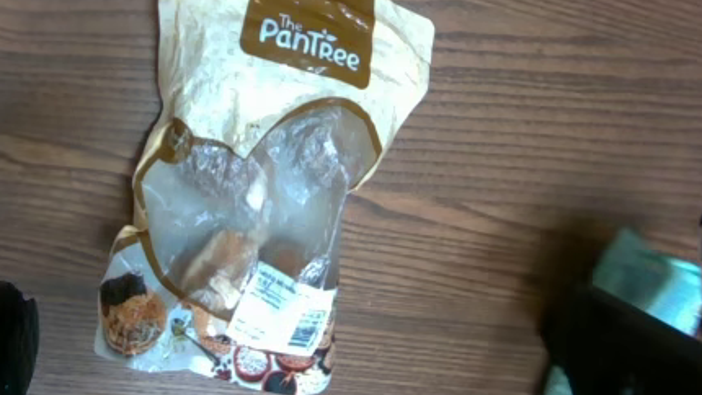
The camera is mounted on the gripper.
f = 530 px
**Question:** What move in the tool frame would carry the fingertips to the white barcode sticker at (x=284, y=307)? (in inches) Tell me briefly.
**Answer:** Shift 0.1 inches right, 5.0 inches down and 5.0 inches forward.

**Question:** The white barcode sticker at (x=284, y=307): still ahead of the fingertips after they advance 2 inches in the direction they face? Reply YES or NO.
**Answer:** YES

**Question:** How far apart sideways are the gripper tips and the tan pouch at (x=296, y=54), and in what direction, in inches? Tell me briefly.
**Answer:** Something like 0.3 inches right.

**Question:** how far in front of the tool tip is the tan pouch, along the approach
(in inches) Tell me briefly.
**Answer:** Something like 7.1 inches.

